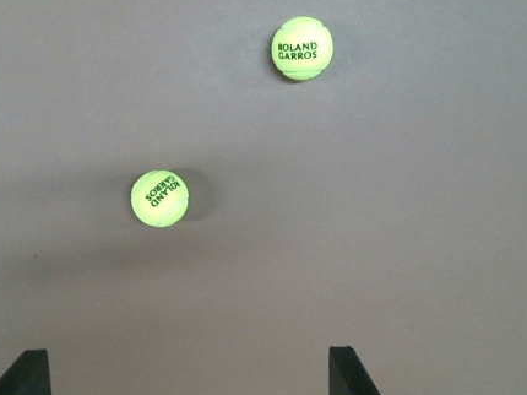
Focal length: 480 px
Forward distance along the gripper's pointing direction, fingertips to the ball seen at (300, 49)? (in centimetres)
Approx. 36.5 centimetres.
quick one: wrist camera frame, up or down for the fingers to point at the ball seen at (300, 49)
That's a move up.
